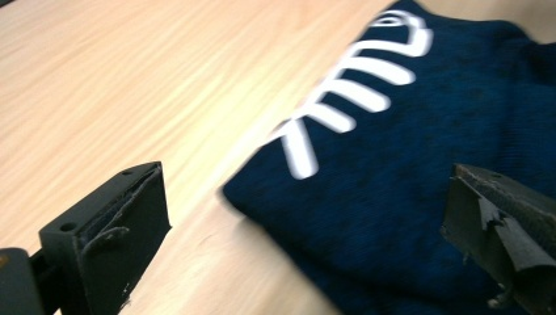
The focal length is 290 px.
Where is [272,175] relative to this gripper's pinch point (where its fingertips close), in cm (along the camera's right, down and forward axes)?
(-1.3, 0.2, 3.3)

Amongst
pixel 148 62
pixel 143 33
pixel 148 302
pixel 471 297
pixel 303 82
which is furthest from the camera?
pixel 143 33

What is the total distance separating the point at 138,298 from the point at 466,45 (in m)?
0.24

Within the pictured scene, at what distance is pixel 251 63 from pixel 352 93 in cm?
11.8

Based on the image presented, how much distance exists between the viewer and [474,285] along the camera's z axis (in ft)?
0.36

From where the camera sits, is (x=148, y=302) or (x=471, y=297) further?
(x=148, y=302)

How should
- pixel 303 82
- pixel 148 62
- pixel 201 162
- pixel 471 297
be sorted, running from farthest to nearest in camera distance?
pixel 148 62
pixel 303 82
pixel 201 162
pixel 471 297

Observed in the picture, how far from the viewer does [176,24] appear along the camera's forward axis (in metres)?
0.29

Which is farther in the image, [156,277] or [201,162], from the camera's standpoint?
[201,162]

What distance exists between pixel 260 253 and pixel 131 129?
14.0 centimetres

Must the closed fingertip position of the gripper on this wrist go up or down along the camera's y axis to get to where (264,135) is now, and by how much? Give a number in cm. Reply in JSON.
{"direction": "up", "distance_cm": 2.3}

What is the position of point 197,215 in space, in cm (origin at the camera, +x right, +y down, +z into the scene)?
(-4.9, 3.5, 17.3)

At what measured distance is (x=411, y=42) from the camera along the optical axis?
0.586ft

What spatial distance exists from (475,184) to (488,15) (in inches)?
10.18

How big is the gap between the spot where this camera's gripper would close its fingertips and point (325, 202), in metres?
0.03

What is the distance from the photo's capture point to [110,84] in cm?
24.9

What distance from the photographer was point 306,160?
0.14 metres

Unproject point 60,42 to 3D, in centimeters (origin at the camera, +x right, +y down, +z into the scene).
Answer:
(-22.8, -12.1, 29.6)

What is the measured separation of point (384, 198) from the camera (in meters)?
0.13

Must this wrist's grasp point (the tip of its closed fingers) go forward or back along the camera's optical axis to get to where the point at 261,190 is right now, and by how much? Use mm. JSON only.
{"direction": "forward", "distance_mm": 32}

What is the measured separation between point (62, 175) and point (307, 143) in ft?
0.58

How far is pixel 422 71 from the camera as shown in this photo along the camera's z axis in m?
0.16

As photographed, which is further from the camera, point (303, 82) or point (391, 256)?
point (303, 82)

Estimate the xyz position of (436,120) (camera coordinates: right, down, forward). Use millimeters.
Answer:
(81, -19, 146)

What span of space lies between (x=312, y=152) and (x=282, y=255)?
0.192 ft

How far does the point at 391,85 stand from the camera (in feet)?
0.52

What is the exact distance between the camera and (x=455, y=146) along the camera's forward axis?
0.452 ft
